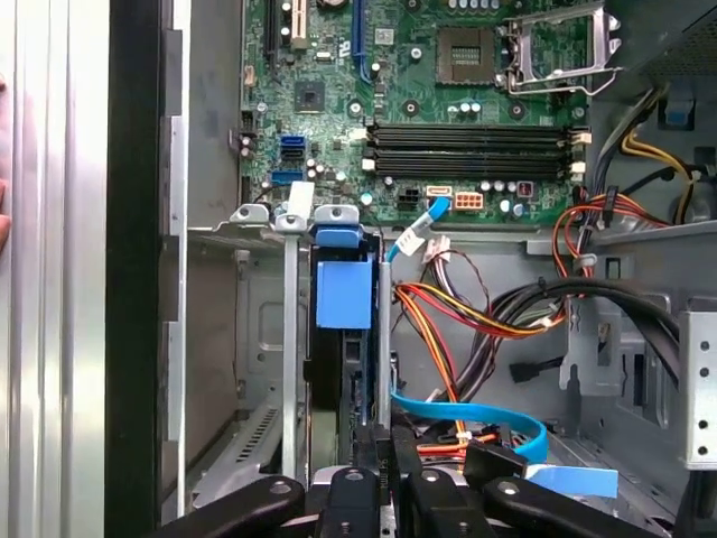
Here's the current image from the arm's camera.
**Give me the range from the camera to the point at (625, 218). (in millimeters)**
Around 271 mm.

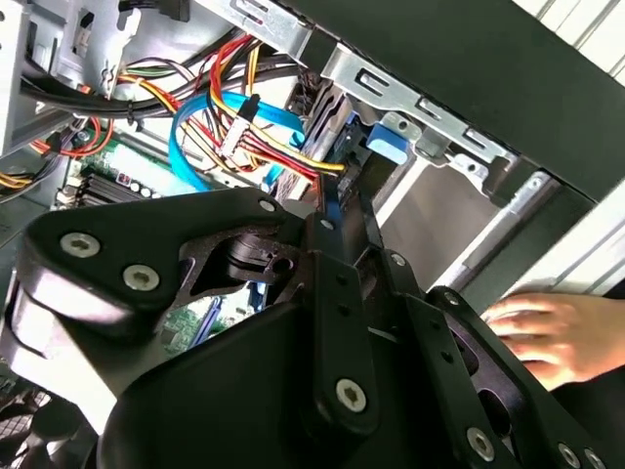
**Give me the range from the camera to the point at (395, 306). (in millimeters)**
Around 102 mm.

